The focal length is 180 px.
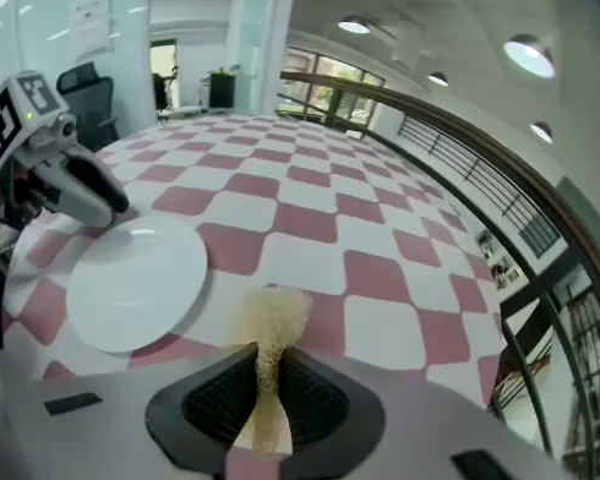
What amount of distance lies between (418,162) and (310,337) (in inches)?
32.32

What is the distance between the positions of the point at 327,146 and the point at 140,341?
0.565 meters

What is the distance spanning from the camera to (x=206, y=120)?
0.523 metres

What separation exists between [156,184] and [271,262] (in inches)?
9.42

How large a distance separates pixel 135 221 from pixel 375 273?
297mm

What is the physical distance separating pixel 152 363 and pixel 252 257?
0.133 m

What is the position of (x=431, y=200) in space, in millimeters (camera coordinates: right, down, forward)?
(332, -101, 419)

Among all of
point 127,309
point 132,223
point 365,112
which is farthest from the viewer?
point 365,112

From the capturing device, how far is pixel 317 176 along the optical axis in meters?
0.344

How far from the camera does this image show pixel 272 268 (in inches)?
7.18

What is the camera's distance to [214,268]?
0.545 feet

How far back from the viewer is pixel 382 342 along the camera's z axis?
15.3cm

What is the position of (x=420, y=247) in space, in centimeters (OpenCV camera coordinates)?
(18.9, 1.1, 26.7)

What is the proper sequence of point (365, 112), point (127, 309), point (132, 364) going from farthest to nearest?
point (365, 112), point (127, 309), point (132, 364)

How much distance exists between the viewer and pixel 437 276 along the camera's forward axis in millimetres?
234

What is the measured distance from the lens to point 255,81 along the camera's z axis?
1.279m

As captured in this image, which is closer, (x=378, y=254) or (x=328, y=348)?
(x=328, y=348)

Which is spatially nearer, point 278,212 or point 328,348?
point 328,348

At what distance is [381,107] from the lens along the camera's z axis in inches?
170.99

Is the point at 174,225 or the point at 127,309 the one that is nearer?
the point at 127,309

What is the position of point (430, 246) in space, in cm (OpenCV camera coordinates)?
(21.5, 0.9, 27.7)

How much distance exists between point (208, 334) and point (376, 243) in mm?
228

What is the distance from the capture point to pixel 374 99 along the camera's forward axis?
0.789 m
